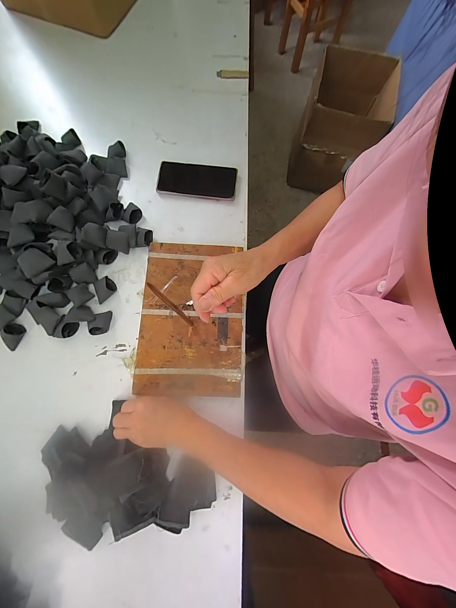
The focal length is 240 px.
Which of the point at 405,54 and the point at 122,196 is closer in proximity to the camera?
the point at 122,196

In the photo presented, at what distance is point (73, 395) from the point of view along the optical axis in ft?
1.316

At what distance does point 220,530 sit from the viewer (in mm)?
362

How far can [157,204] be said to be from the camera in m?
0.491

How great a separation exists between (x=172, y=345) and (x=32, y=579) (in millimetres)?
372

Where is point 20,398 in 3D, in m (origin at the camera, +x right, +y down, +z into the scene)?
(-0.348, 0.158, 0.402)

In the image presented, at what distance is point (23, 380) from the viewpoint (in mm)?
408

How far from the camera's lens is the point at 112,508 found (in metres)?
0.332

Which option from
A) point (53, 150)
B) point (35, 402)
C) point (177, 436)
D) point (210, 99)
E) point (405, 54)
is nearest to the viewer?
point (177, 436)

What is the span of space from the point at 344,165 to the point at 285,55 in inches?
43.17

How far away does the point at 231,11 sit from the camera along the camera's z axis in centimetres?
63.2

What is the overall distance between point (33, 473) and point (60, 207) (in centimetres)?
43.0

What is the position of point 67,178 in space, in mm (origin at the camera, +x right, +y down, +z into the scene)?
(-295, -232, 442)

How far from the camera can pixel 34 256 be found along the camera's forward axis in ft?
1.292

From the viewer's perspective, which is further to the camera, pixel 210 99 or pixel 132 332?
pixel 210 99

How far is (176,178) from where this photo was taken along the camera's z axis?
533mm

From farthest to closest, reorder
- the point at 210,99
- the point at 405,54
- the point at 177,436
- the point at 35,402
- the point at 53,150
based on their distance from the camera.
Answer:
the point at 405,54, the point at 210,99, the point at 53,150, the point at 35,402, the point at 177,436

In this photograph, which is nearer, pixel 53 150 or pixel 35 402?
pixel 35 402

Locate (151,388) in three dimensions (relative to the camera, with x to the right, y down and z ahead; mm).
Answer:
(-127, 139, 395)

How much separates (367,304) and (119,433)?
14.16 inches

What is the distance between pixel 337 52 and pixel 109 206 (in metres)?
1.249

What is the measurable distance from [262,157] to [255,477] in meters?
1.502

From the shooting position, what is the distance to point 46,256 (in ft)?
1.313
